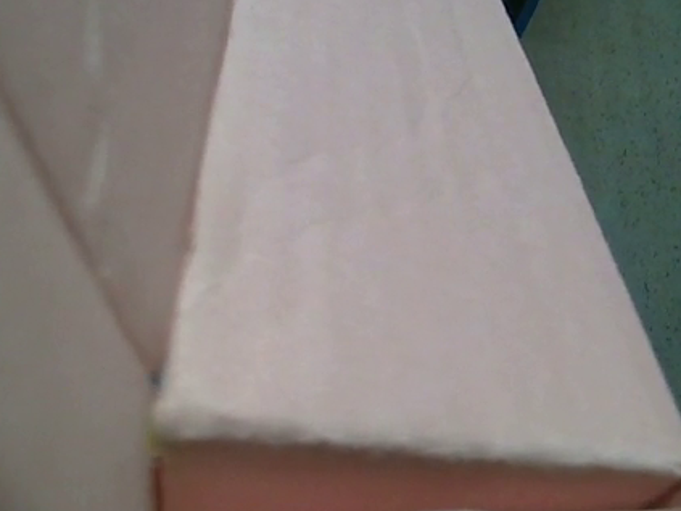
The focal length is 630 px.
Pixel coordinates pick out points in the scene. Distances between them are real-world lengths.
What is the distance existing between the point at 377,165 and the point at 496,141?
1.9cm

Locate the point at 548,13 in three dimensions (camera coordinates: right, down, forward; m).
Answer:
(0.214, -0.248, 0.626)

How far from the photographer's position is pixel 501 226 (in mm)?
75

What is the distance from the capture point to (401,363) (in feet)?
0.20

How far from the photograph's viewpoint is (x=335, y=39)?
0.296ft

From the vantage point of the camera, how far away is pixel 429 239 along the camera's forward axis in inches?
2.81

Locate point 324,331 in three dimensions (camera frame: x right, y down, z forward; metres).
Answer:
(-0.002, 0.007, 0.062)

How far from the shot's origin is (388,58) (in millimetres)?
90

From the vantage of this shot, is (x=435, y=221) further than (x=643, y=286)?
No

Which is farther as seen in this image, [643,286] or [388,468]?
[643,286]

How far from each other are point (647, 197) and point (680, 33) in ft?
0.34

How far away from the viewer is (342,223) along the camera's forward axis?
0.232 ft

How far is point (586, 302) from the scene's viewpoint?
71 mm

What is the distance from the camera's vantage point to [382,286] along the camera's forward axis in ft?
0.22

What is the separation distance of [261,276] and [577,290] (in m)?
0.04

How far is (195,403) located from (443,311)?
0.087 feet

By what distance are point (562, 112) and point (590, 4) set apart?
3.68 inches

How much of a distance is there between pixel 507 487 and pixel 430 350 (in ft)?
0.05

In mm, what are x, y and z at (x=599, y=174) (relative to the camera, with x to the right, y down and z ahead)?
(189, -59, 454)

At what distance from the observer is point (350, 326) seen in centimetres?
6.3
